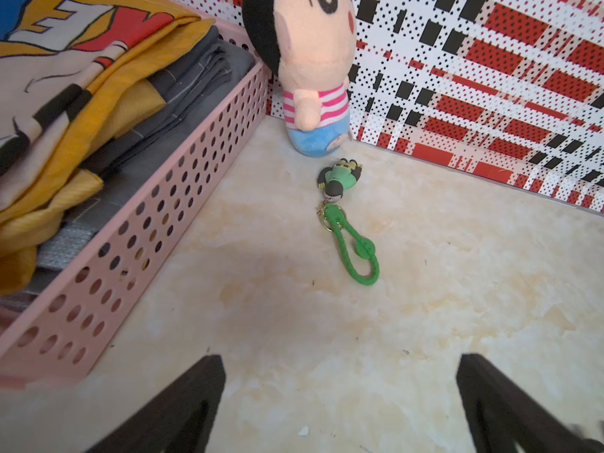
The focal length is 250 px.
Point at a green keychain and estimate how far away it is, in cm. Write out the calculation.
Pixel: (340, 176)
Edges: (335, 164), (355, 280)
Size in the image = √((355 - 335)² + (280 - 164)²) = 118 px
Physical size ≈ 12.9 cm
Distance from the camera = focal length × physical size / size in the image = 250 × 12.9 / 118 = 27.3 cm
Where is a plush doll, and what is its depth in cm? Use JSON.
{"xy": [302, 33], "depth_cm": 20.9}
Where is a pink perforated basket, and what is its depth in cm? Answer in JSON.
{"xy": [48, 348], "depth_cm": 12.6}
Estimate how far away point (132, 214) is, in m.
0.151
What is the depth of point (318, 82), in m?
0.252
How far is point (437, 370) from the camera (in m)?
0.224
